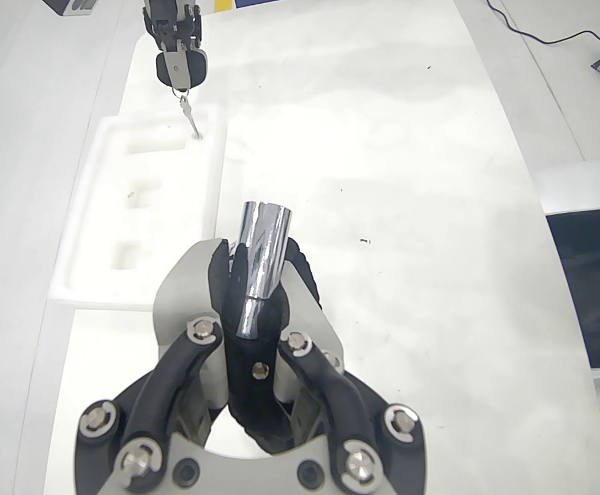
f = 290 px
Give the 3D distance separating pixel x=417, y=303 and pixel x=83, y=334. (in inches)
16 inches
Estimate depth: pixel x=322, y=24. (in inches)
21 inches
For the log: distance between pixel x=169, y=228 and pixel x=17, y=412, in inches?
45 inches
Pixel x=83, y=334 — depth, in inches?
13 inches
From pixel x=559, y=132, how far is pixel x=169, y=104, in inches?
54 inches
